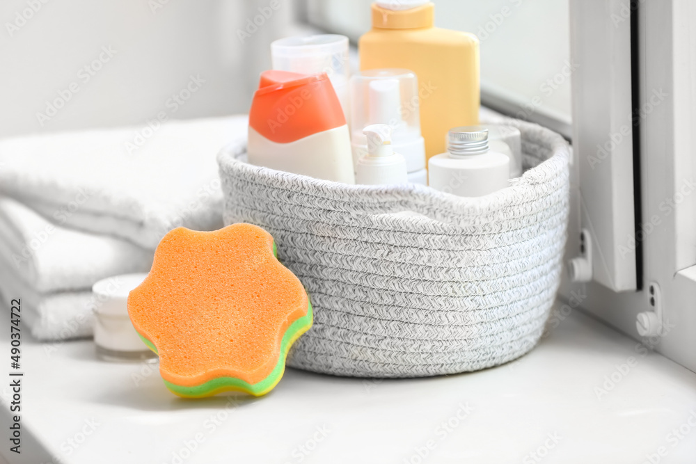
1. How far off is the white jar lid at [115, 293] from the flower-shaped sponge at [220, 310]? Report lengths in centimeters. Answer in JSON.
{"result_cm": 10.6}
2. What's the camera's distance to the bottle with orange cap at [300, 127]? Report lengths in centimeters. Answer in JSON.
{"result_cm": 77.7}
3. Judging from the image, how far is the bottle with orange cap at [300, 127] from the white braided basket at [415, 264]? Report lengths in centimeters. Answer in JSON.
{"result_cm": 12.1}
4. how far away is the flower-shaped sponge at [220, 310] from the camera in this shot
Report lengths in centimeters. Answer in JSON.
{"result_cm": 75.3}
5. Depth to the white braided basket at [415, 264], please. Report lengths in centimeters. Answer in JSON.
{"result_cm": 74.4}
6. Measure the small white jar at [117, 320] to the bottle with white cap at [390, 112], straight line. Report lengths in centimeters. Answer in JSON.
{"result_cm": 24.1}
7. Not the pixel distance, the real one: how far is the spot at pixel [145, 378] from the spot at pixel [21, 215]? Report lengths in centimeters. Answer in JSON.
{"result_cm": 20.6}
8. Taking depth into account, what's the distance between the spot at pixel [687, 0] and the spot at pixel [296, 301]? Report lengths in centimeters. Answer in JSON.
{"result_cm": 31.1}
